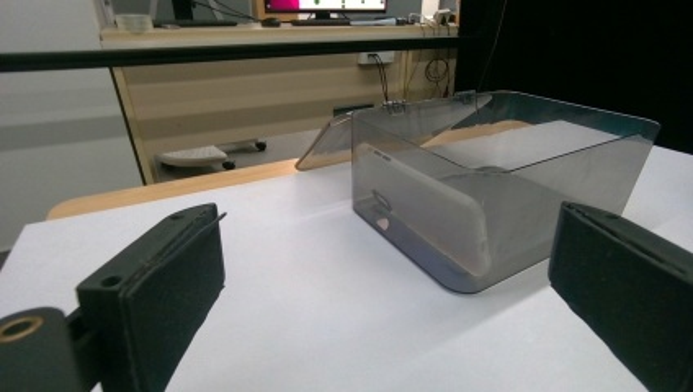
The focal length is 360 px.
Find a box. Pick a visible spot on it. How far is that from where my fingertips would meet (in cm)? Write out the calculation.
Where the fingertips would meet: at (379, 216), depth ≈ 11.2 cm
Box: at (455, 193), depth ≈ 22.4 cm
Ahead = object depth − fingertip depth = 22.4 − 11.2 = 11.2 cm
Right of the fingertips ≈ 5.9 cm
Down from the fingertips ≈ -0.8 cm
Total distance = √(ahead² + right² + down²) = √(11.2² + 5.9² + (-0.8)²) = 12.7 cm
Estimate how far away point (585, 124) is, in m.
0.349
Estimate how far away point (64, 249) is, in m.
0.300
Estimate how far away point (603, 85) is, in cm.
111.9
